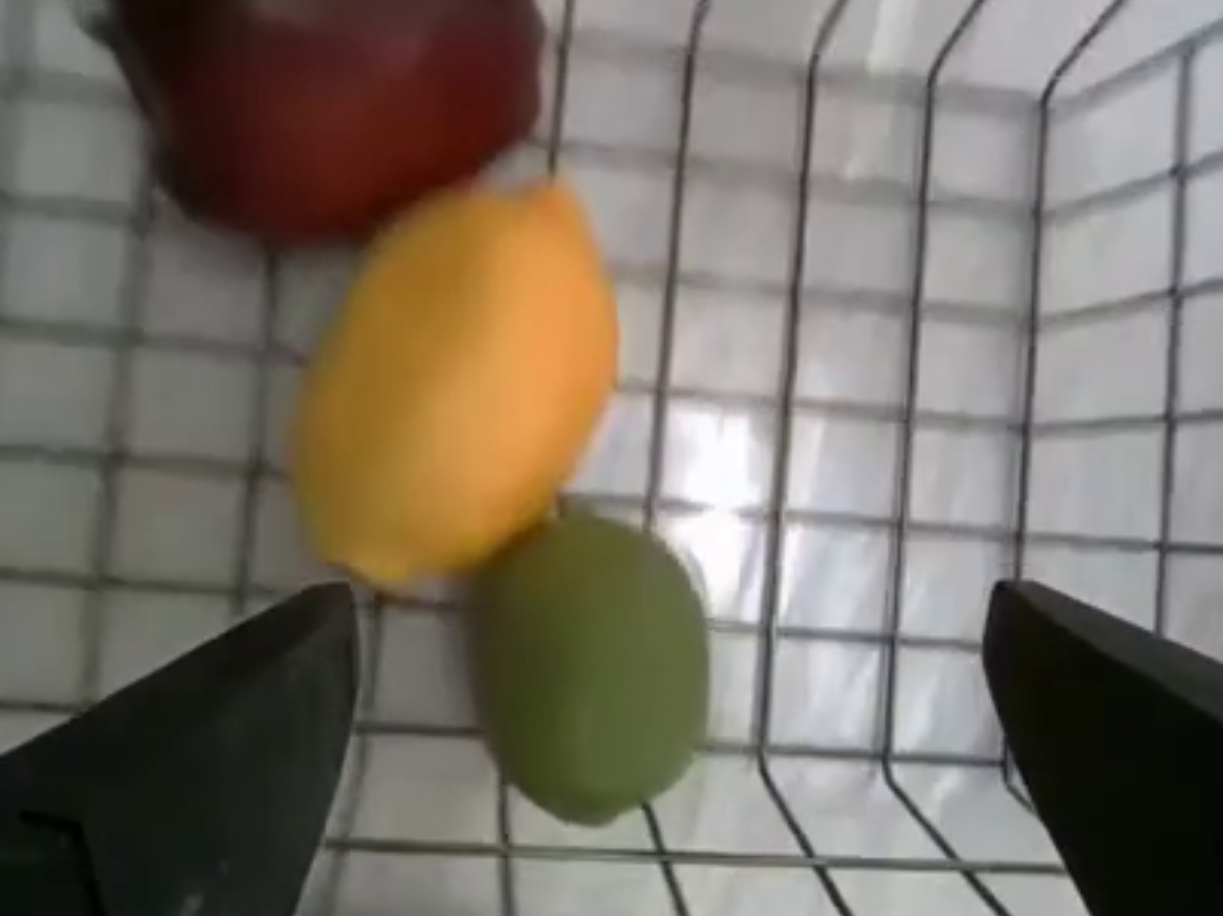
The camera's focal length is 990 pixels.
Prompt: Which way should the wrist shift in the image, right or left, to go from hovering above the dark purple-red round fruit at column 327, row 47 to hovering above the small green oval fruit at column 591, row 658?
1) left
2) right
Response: 2) right

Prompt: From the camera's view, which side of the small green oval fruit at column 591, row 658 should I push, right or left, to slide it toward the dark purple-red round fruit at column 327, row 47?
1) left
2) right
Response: 2) right

